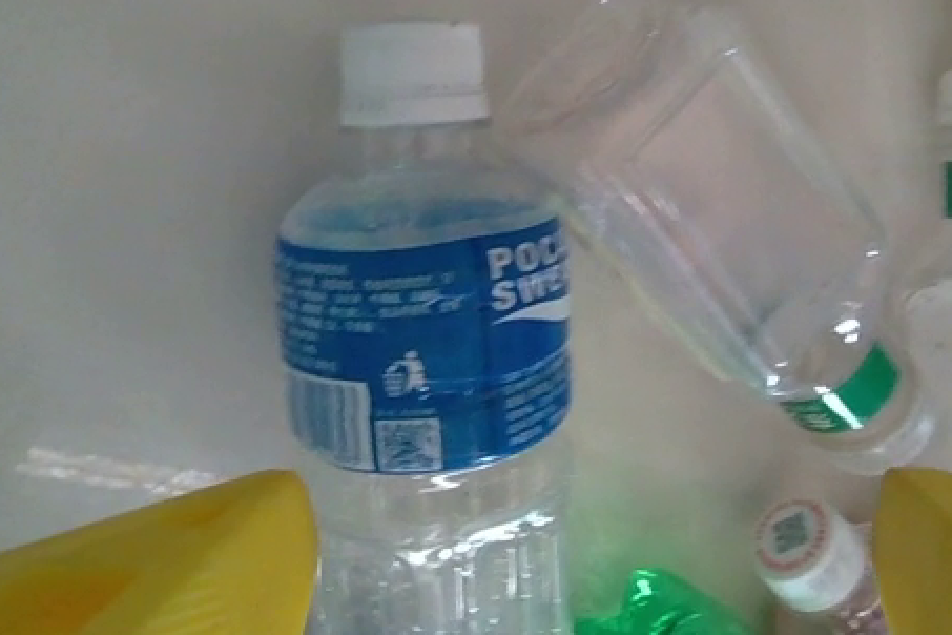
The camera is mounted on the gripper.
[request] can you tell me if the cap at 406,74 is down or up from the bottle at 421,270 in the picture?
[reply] up
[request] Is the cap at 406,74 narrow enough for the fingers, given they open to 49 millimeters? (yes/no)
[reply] yes
